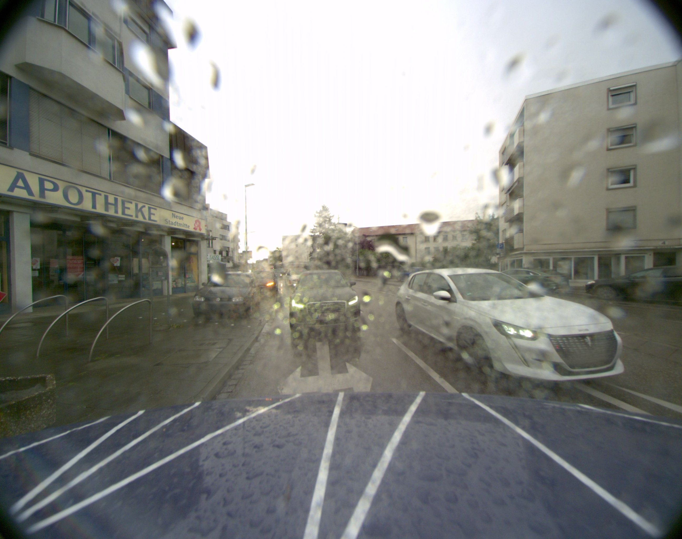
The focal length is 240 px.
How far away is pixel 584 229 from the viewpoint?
672 inches

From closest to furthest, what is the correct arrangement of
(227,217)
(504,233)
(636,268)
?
1. (636,268)
2. (504,233)
3. (227,217)

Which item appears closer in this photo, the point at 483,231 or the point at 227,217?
the point at 483,231

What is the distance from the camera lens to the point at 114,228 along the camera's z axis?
31.7 ft

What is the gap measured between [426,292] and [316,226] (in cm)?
5744

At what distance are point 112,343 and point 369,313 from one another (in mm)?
6758

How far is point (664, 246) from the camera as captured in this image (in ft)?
51.2

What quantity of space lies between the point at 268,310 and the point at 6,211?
795 centimetres

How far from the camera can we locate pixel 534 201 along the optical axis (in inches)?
715

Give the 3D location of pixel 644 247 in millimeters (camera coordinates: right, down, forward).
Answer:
(20131, -1660, 15954)

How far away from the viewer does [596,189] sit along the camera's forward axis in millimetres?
16778

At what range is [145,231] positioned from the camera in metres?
10.8

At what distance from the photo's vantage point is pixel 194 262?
14.4 meters

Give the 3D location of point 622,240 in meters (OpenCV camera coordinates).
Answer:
(19.12, -2.17, 16.32)

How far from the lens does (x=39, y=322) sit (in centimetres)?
672

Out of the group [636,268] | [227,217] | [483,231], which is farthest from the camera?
[227,217]

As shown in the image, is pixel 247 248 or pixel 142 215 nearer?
pixel 142 215

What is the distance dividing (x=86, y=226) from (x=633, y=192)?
30108 millimetres

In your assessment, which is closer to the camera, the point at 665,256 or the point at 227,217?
the point at 665,256

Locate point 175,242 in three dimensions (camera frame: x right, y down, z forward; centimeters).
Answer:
(-928, -164, 1332)

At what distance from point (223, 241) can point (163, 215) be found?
54.2 m

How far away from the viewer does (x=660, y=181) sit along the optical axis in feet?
51.1

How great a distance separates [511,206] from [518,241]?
18.1 ft
